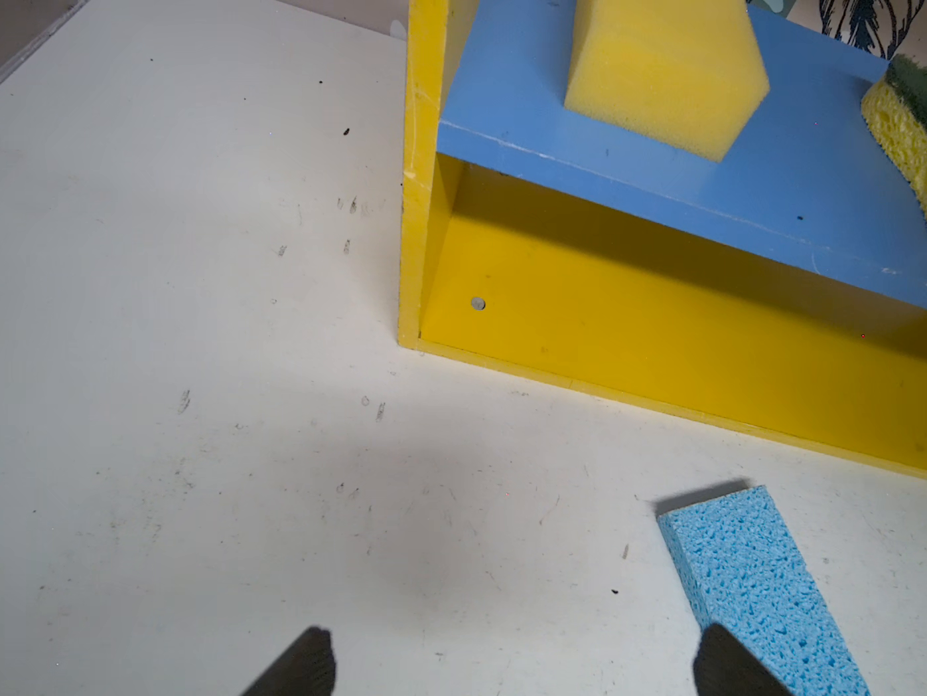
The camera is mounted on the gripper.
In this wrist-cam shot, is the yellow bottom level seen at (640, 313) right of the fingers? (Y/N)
Y
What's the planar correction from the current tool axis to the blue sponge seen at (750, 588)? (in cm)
right 13.2 centimetres and down 11.4 centimetres
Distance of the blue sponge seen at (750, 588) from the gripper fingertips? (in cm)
~20.7 centimetres
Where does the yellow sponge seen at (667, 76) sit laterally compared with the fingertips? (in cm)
right 5.8 centimetres
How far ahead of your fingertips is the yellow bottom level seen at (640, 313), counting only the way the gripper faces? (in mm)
~250 millimetres
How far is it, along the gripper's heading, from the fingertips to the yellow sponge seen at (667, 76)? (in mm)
~136 millimetres
